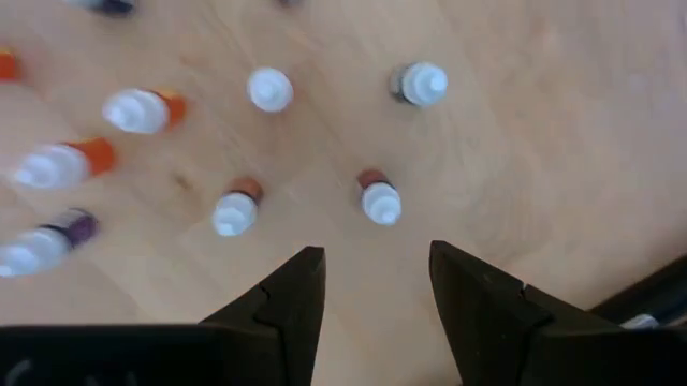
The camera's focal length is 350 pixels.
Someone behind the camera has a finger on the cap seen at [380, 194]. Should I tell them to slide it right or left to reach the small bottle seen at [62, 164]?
left
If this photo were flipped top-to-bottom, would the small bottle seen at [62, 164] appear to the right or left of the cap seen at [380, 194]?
left
